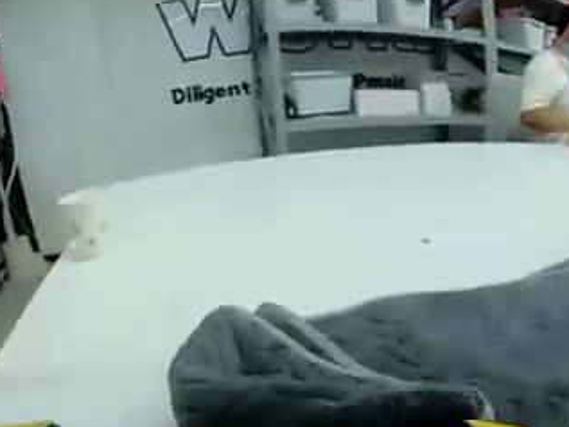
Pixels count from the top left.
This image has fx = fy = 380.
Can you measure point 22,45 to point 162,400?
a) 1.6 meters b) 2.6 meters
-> b)
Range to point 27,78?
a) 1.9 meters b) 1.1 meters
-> a)
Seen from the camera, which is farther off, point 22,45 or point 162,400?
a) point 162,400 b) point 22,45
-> b)
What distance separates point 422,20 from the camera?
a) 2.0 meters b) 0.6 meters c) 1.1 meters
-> a)
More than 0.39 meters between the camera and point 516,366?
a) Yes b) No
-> b)
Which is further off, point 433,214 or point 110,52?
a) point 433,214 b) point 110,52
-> b)
